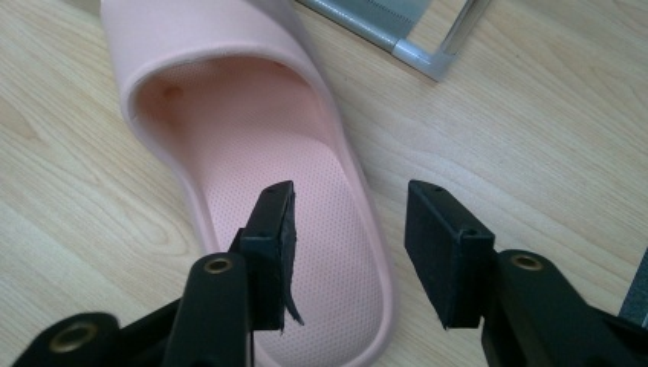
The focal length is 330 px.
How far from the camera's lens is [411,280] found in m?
0.184

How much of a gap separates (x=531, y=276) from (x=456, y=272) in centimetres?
1.4

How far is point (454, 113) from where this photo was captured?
0.206m

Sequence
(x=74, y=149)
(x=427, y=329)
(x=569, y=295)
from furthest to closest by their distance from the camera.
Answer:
(x=74, y=149)
(x=427, y=329)
(x=569, y=295)

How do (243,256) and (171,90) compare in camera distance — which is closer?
(243,256)

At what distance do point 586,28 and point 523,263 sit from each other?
0.771 feet

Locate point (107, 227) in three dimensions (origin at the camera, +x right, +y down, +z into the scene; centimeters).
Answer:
(-12.3, 2.5, 18.9)

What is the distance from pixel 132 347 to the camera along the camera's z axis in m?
0.060

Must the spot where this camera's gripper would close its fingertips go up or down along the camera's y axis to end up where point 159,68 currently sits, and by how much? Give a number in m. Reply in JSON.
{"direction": "up", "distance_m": 0.048}

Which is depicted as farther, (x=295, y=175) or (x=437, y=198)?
(x=295, y=175)

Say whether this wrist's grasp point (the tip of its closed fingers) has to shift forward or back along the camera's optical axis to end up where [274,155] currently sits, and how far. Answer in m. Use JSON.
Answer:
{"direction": "forward", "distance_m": 0.058}

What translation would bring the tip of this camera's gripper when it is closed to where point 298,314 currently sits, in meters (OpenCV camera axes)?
(-0.019, 0.050, 0.031)

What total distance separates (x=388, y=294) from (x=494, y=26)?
0.188 m

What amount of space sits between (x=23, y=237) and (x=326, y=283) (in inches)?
6.92

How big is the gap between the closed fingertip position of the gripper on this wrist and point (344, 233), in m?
0.049

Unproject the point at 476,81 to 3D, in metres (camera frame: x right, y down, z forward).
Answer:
(0.097, -0.065, 0.211)

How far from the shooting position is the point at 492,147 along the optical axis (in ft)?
0.662

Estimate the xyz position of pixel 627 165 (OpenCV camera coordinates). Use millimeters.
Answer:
(184, -11, 200)

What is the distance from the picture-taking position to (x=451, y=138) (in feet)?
0.666

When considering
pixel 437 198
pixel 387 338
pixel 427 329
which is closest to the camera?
pixel 437 198

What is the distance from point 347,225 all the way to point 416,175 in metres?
0.064

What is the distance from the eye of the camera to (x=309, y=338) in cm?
14.6

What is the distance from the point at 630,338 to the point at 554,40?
22.3 cm

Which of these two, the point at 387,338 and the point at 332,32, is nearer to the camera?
the point at 387,338

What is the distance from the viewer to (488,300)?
0.236 ft

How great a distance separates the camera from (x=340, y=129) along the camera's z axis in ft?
0.533

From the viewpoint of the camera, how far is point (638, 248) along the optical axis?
0.189m
